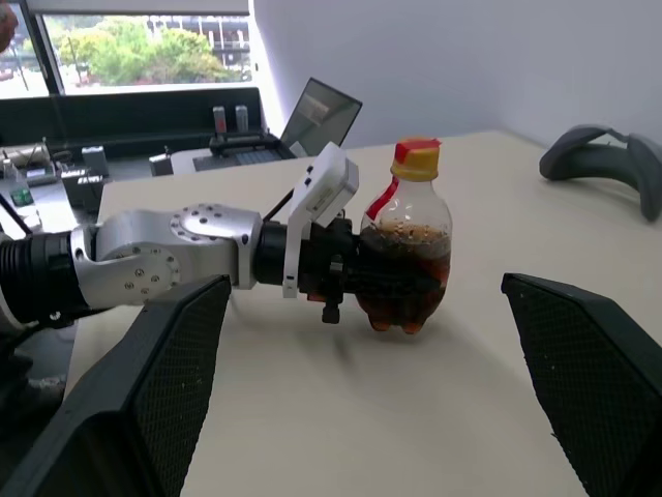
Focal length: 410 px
The spot at (222, 240) — depth? (Unit: m)
Answer: Roughly 0.29 m.
Check whether the distance from the camera to the spot at (294, 233) exceeds 0.2 m. Reply YES or NO.
Answer: YES.
The spot at (120, 216) — depth? (Unit: m)
Answer: Somewhere near 0.29 m.
Tell me how far into the scene the spot at (643, 154) sits, measured from the camera. (Unit: m)
Answer: I'd say 0.56 m.
Less than 0.1 m from the camera: is that where the spot at (123, 297) is? Reply YES or NO.
Answer: NO.
Estimate the real-world distance between the spot at (120, 216) and the spot at (123, 297). (Unit: m)
Answer: 0.06 m or so.
Tell me the distance from the viewpoint to the spot at (305, 236). (Unit: m)
Answer: Estimated at 0.30 m.
